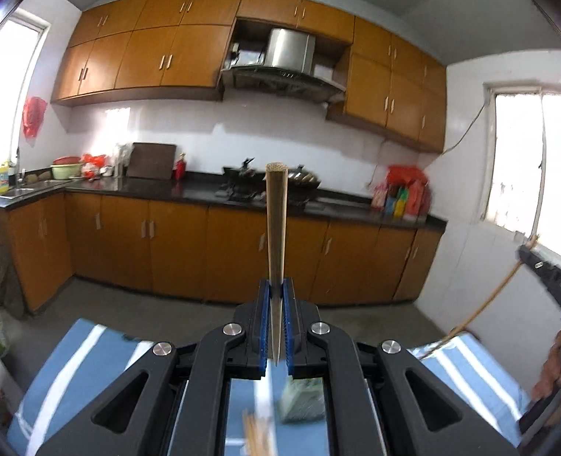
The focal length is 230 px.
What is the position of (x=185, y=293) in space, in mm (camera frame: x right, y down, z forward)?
(-655, 455, 1440)

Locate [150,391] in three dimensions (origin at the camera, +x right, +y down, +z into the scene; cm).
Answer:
(-3.7, 4.7, 4.4)

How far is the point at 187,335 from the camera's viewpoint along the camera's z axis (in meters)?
1.177

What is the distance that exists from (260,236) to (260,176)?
1.336 ft

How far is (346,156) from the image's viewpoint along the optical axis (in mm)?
1918

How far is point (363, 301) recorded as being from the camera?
68.07 inches

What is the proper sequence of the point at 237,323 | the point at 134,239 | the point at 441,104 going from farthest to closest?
the point at 441,104 → the point at 134,239 → the point at 237,323

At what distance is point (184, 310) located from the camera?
139.0 cm

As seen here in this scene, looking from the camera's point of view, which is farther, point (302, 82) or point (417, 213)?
point (417, 213)

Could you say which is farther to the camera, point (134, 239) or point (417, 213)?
point (417, 213)

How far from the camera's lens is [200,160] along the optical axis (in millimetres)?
1722

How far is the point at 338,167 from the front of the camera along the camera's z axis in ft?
6.352

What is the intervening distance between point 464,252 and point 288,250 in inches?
57.74

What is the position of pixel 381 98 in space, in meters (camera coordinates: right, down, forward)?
(0.794, -1.010, 1.445)

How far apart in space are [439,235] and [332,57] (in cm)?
185.0

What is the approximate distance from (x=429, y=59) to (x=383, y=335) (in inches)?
98.09

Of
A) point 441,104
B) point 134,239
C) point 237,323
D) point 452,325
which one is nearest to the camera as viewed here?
point 237,323

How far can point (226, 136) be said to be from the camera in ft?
5.590

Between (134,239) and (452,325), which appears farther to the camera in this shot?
(452,325)

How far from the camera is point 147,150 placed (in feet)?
5.120

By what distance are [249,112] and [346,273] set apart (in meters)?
1.469

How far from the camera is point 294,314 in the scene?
9.0cm

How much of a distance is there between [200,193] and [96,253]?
909mm
